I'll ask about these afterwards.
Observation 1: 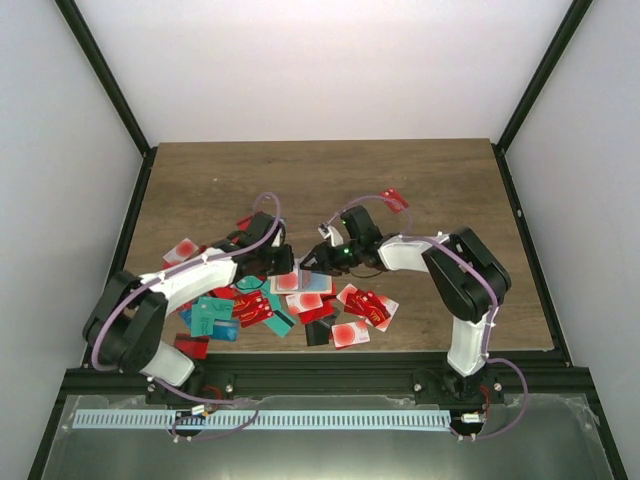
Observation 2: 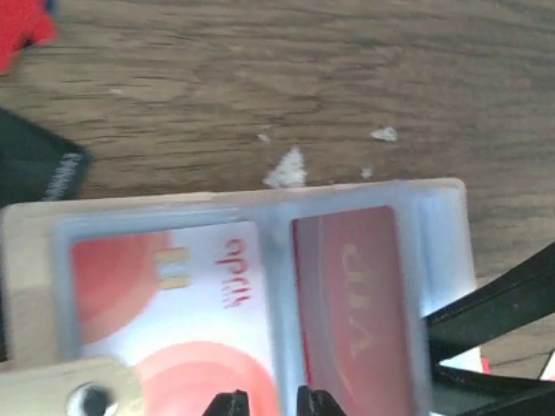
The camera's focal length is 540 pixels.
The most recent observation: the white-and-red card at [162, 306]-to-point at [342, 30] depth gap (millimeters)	45
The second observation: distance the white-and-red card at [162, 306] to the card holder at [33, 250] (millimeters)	37
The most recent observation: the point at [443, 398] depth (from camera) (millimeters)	135
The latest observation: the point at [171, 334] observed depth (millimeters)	145
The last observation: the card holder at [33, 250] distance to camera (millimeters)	140
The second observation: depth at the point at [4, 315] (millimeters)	141
